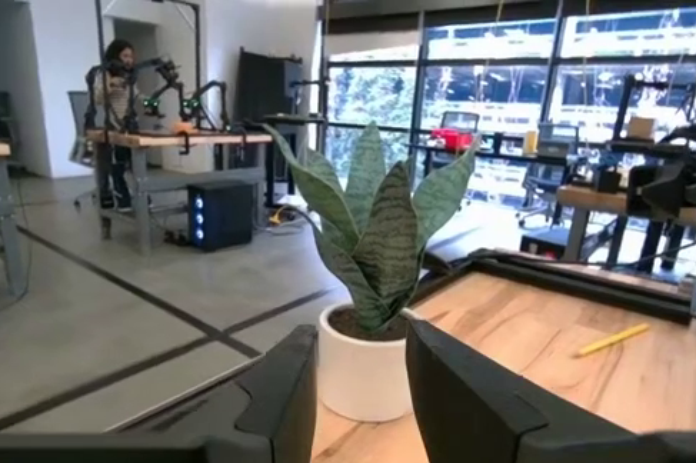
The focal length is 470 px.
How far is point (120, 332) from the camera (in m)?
2.329
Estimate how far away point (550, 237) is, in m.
2.783
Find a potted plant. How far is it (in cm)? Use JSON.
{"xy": [379, 220], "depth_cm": 32.1}
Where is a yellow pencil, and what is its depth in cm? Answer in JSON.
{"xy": [608, 342], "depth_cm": 56.7}
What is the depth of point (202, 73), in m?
4.493
